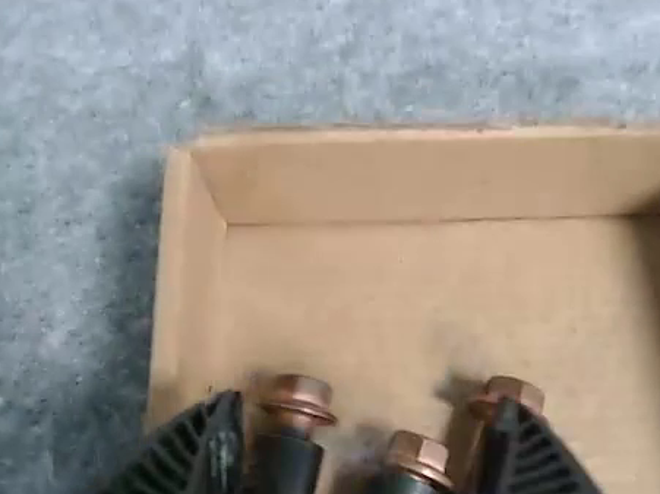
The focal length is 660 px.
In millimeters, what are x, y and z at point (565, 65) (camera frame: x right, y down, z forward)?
(86, -66, 250)

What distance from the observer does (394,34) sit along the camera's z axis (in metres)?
0.256

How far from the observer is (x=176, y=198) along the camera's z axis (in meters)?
0.162

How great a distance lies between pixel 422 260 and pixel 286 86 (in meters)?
0.085

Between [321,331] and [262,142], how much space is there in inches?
2.23

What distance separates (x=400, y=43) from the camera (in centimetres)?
25.3

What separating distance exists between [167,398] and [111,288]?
69mm

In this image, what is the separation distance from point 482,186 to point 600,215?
0.044 metres

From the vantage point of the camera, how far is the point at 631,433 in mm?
183

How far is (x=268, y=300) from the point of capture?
0.193 metres

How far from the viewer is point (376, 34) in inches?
10.05

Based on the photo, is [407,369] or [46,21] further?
[46,21]

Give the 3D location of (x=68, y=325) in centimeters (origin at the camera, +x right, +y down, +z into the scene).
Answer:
(-7.8, 2.3, 19.3)

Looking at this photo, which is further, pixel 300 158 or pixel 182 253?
pixel 300 158

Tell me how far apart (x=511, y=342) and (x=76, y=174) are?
0.149m

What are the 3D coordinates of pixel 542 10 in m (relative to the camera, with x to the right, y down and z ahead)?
(0.081, -0.090, 0.264)

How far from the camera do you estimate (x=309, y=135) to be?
17.6cm

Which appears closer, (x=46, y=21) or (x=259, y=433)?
(x=259, y=433)

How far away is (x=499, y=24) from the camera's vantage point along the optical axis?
0.854 ft

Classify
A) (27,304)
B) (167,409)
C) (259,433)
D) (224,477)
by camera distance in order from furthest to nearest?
1. (27,304)
2. (259,433)
3. (167,409)
4. (224,477)

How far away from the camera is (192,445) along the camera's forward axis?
11.2 cm

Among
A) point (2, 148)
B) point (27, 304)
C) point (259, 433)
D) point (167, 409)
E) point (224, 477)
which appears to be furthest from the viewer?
point (2, 148)
